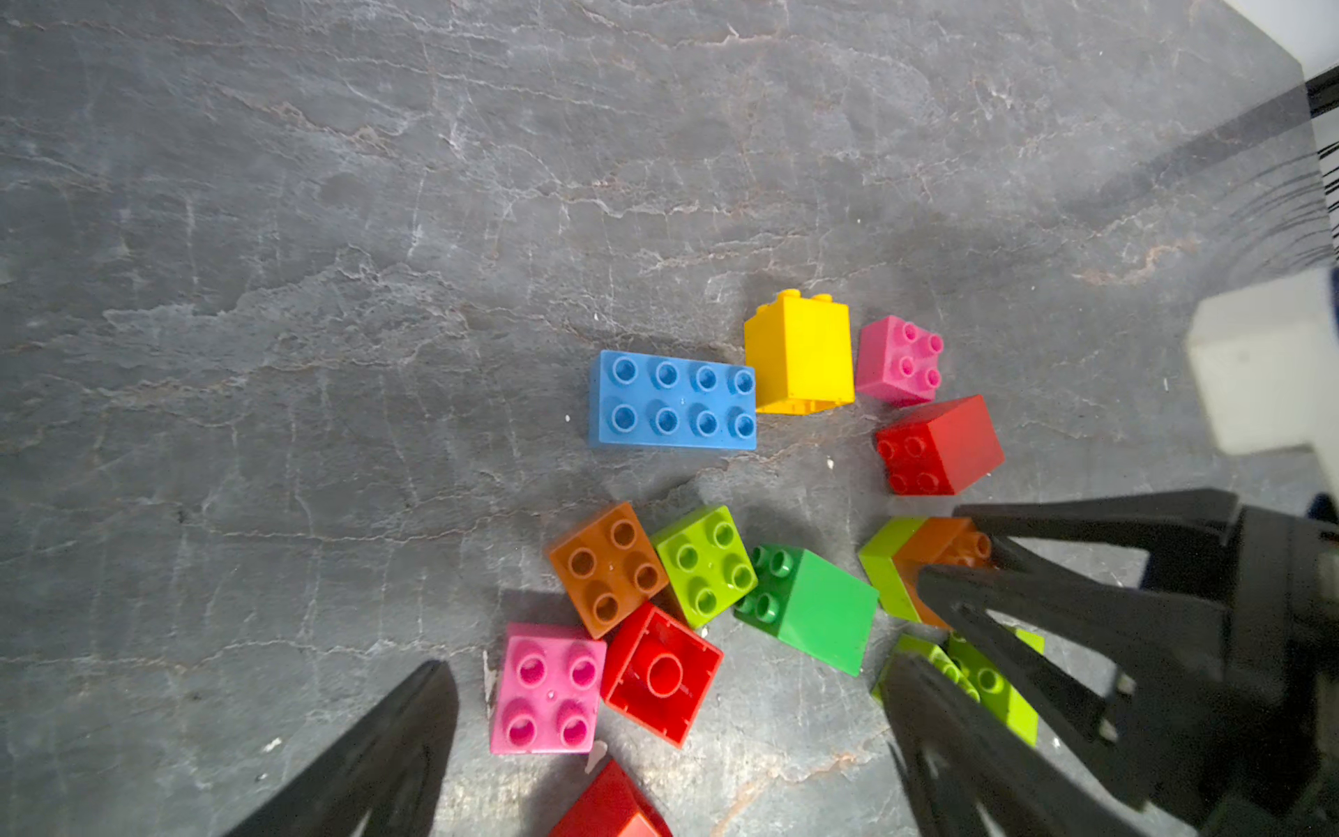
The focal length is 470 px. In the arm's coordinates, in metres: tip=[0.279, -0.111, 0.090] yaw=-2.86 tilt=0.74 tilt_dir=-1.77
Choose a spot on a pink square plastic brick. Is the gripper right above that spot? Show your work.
Pink square plastic brick: pixel (547, 688)
Spot straight below the gripper: (590, 619)
Offset right in the image ≈ -0.012 m
Offset up in the image ≈ -0.019 m
Image right, in the arm's axes = (cos(yaw), sin(yaw)) = (cos(-2.86), sin(-2.86)) = (-0.961, -0.278)
Image up, in the arm's axes = (-sin(yaw), cos(yaw)) = (0.278, -0.961)
Move = offset right * image right + offset up * image up = -0.012 * (-0.961, -0.278) + (-0.019) * (0.278, -0.961) = (0.006, 0.022) m
Goal = tip + move = (0.279, -0.111) + (0.006, 0.022) = (0.285, -0.089) m
Length of the move = sqrt(0.006^2 + 0.022^2) = 0.023 m
Lined up (within 0.02 m)? 0.023 >= 0.02, so no
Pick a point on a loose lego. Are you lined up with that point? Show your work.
Loose lego: pixel (706, 564)
Spot straight below the gripper: (590, 619)
Offset right in the image ≈ 0.044 m
Offset up in the image ≈ 0.014 m
Image right, in the arm's axes = (cos(yaw), sin(yaw)) = (cos(-2.86), sin(-2.86)) = (-0.961, -0.278)
Image up, in the arm's axes = (-sin(yaw), cos(yaw)) = (0.278, -0.961)
Move = offset right * image right + offset up * image up = 0.044 * (-0.961, -0.278) + 0.014 * (0.278, -0.961) = (-0.038, -0.026) m
Goal = tip + move = (0.279, -0.111) + (-0.038, -0.026) = (0.241, -0.137) m
Length of the move = sqrt((-0.038)^2 + (-0.026)^2) = 0.046 m
Lined up (within 0.02 m)? 0.046 >= 0.02, so no
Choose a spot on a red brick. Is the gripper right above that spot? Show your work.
Red brick: pixel (662, 674)
Spot straight below the gripper: (590, 619)
Offset right in the image ≈ 0.027 m
Offset up in the image ≈ -0.019 m
Image right, in the arm's axes = (cos(yaw), sin(yaw)) = (cos(-2.86), sin(-2.86)) = (-0.961, -0.278)
Image up, in the arm's axes = (-sin(yaw), cos(yaw)) = (0.278, -0.961)
Move = offset right * image right + offset up * image up = 0.027 * (-0.961, -0.278) + (-0.019) * (0.278, -0.961) = (-0.031, 0.011) m
Goal = tip + move = (0.279, -0.111) + (-0.031, 0.011) = (0.248, -0.100) m
Length of the move = sqrt((-0.031)^2 + 0.011^2) = 0.033 m
Lined up (within 0.02 m)? 0.033 >= 0.02, so no
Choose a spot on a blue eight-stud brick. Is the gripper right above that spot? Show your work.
Blue eight-stud brick: pixel (671, 401)
Spot straight below the gripper: (590, 619)
Offset right in the image ≈ 0.029 m
Offset up in the image ≈ 0.070 m
Image right, in the arm's axes = (cos(yaw), sin(yaw)) = (cos(-2.86), sin(-2.86)) = (-0.961, -0.278)
Image up, in the arm's axes = (-sin(yaw), cos(yaw)) = (0.278, -0.961)
Move = offset right * image right + offset up * image up = 0.029 * (-0.961, -0.278) + 0.070 * (0.278, -0.961) = (-0.008, -0.075) m
Goal = tip + move = (0.279, -0.111) + (-0.008, -0.075) = (0.271, -0.186) m
Length of the move = sqrt((-0.008)^2 + (-0.075)^2) = 0.075 m
Lined up (within 0.02 m)? 0.075 >= 0.02, so no
